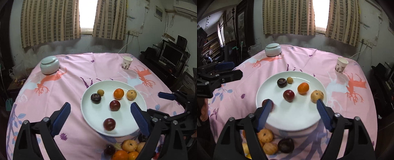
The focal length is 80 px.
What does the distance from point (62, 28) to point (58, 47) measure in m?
0.341

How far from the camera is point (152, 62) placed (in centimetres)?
103.6

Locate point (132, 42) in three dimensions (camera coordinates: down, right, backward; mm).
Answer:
(-626, 565, -1161)

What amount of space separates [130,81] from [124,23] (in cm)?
89.0

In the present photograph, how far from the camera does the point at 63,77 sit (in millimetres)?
428

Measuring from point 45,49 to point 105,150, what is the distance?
1278 millimetres

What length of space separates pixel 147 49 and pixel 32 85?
1.503 meters

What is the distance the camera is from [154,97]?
34.4 centimetres

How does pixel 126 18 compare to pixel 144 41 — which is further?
pixel 144 41

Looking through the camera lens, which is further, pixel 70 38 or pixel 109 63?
pixel 70 38

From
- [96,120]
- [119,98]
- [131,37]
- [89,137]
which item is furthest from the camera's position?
[131,37]

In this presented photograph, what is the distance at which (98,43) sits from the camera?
3.597 ft

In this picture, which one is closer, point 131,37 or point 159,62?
point 159,62

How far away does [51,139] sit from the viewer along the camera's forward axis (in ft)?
0.142

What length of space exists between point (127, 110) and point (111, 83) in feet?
0.487

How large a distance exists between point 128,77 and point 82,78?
0.889 feet

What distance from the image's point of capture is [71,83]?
40.2cm

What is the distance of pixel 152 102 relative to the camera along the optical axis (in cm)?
32.1

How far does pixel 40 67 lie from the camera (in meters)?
0.412

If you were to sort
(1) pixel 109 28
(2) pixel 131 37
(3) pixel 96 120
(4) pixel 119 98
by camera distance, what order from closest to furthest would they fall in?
(3) pixel 96 120, (4) pixel 119 98, (1) pixel 109 28, (2) pixel 131 37

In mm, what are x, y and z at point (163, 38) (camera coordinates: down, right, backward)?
(-748, 1160, -958)

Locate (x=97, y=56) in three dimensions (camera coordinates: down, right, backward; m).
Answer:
(-0.201, -0.012, -0.666)

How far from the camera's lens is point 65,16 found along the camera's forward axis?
68.8 cm
